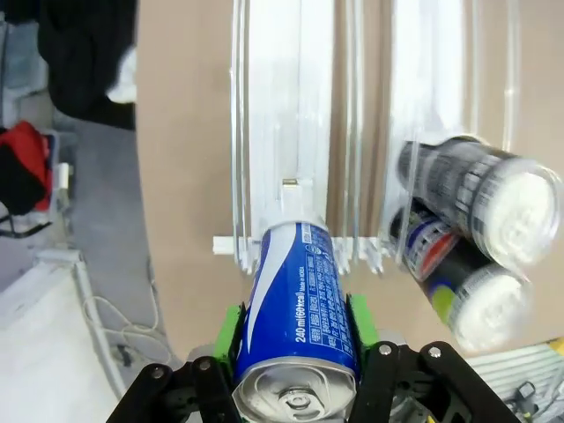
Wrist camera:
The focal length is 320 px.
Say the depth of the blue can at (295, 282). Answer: 133 millimetres
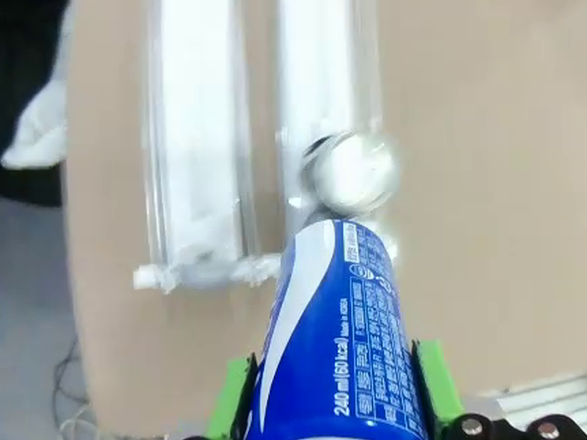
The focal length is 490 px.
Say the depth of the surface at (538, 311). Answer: 501 millimetres
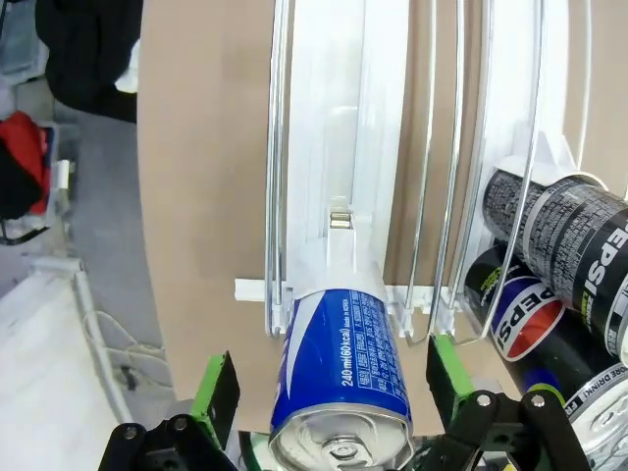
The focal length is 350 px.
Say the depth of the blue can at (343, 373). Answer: 107 millimetres
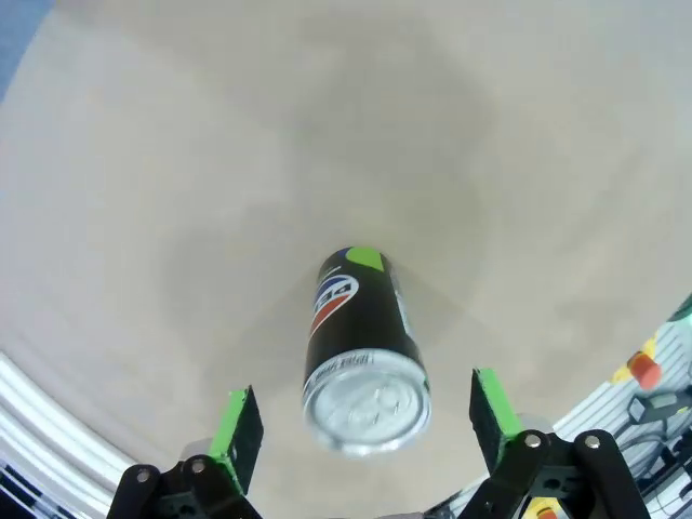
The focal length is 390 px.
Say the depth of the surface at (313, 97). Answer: 227 millimetres
